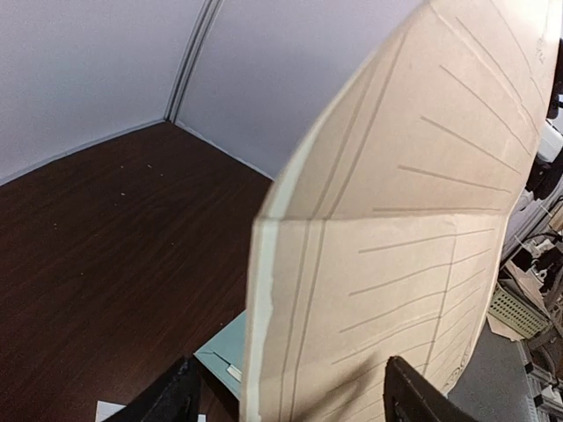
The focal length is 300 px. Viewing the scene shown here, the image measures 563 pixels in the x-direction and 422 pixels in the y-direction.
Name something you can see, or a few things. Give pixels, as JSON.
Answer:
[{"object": "letter", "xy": [396, 265]}]

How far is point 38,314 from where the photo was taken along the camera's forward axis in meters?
0.243

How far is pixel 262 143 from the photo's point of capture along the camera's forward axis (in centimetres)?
75.1

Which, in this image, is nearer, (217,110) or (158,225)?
(158,225)

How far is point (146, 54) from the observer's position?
54.2 cm

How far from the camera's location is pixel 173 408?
61 millimetres

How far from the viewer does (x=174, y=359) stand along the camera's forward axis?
29.7cm

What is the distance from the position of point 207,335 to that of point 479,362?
1.920 feet

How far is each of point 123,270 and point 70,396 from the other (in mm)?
183

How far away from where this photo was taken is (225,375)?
308 millimetres

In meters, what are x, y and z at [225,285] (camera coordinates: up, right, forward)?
(-0.094, -0.092, 0.417)

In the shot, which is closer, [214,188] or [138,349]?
[138,349]

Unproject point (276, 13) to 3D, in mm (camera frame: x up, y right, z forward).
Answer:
(495, -30, 593)

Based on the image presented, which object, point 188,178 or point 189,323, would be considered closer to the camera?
point 189,323

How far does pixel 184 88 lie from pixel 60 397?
76.6 cm

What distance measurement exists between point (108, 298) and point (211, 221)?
23.8 cm

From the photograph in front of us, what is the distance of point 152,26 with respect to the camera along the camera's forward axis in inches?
19.70

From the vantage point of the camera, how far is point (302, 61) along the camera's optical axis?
63.3 centimetres
